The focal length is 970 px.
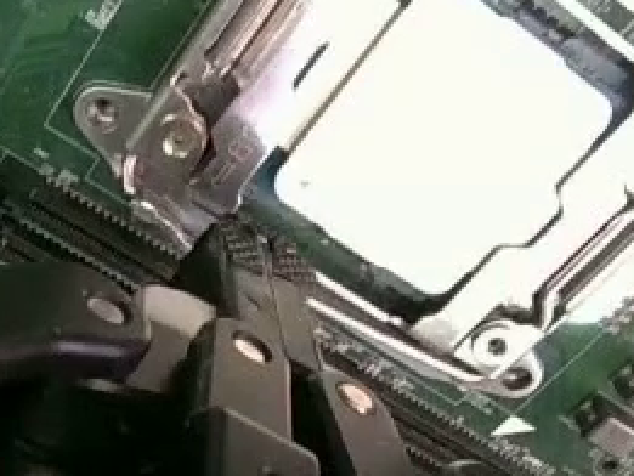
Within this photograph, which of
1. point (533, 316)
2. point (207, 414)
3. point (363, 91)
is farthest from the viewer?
point (533, 316)

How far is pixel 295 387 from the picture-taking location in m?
0.13

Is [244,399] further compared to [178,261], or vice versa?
[178,261]

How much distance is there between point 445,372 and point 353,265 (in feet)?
0.10

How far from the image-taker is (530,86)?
0.16 metres

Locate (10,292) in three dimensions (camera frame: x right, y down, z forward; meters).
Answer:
(-0.033, 0.006, 0.101)

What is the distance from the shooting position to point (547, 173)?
16.5 centimetres

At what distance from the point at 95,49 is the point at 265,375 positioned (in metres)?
0.07

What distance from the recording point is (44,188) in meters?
0.16

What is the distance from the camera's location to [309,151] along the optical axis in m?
0.16

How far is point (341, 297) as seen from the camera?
17.7cm

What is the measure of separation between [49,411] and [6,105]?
7.4cm

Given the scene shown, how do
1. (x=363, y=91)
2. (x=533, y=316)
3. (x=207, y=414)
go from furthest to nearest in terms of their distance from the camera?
(x=533, y=316)
(x=363, y=91)
(x=207, y=414)

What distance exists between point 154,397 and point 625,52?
3.64 inches

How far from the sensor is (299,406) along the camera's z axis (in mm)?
123

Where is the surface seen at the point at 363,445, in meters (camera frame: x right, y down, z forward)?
(0.005, 0.025, 0.115)

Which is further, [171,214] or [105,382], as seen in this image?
[171,214]

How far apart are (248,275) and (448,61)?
0.04 m

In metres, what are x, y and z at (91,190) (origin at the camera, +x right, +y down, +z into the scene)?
(-0.040, -0.008, 0.167)

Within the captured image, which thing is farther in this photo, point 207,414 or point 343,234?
point 343,234

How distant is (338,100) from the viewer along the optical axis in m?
0.16

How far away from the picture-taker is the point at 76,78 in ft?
0.52

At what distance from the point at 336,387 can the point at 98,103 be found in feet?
0.22
